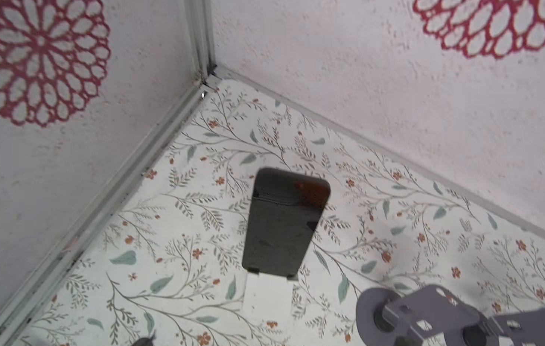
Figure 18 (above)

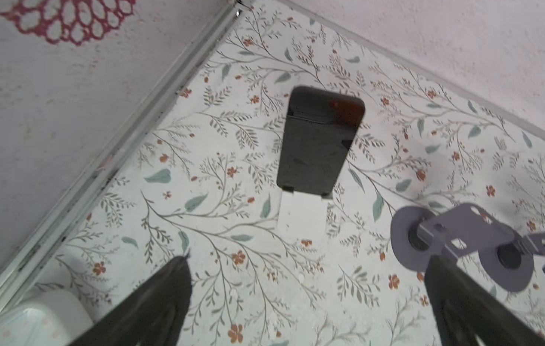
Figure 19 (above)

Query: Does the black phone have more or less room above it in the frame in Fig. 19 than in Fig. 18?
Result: Less
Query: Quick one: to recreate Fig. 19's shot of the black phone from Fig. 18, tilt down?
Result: Yes
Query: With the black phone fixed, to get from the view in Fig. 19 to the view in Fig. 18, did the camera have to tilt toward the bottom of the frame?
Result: No
